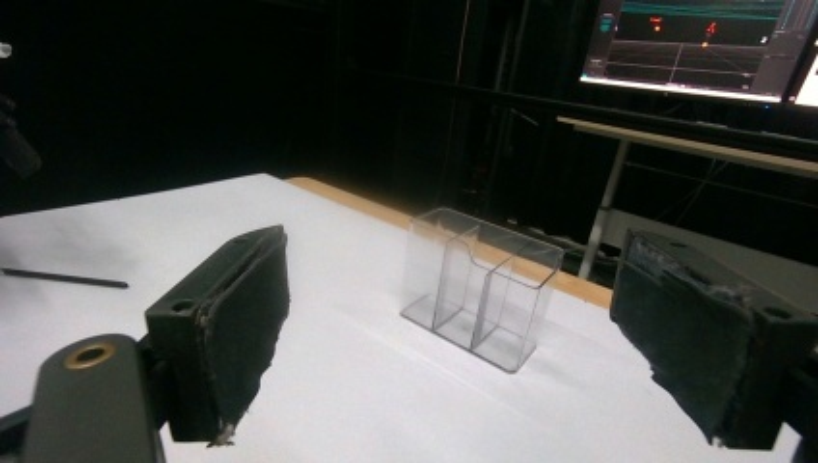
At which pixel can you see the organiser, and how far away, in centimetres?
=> (483,290), 34.5 cm
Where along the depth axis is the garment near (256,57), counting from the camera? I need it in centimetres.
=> No garment in this image.
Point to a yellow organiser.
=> Can't see any yellow organiser.
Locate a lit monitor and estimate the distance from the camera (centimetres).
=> (705,49), 133.6 cm
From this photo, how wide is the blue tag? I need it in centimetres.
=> Not visible.
